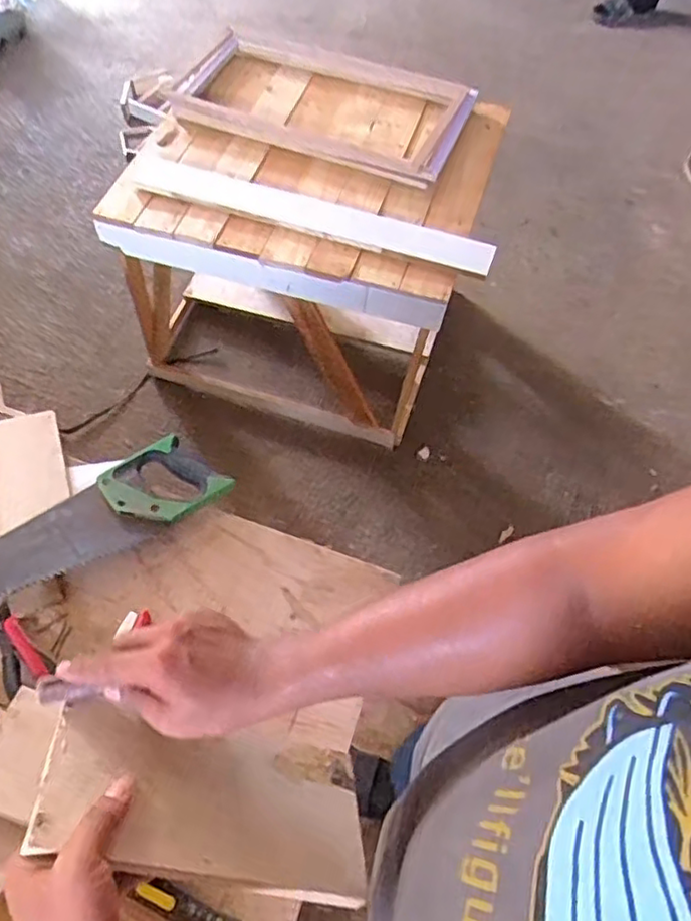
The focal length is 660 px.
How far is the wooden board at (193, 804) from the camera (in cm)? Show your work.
Edges: (40, 776), (361, 832)
True size ≈ 24.4 cm
Size in the image = √((361 - 40)² + (832 - 776)²) = 326 px
Depth = focal length · true size / size in the image = 660 · 24.4 / 326 = 49.4 cm
